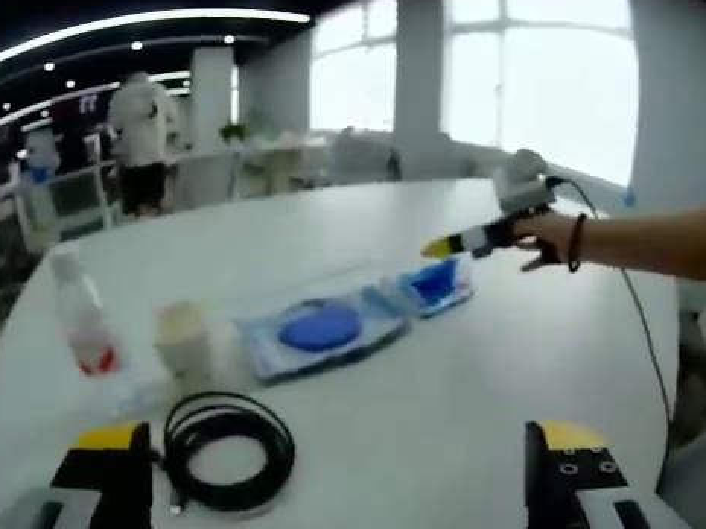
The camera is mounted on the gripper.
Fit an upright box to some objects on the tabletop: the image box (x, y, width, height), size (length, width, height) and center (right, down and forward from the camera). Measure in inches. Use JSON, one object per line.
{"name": "coiled black cable", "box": [155, 392, 140, 120], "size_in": [4.9, 4.7, 0.7], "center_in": [-4.2, 5.9, 8.9]}

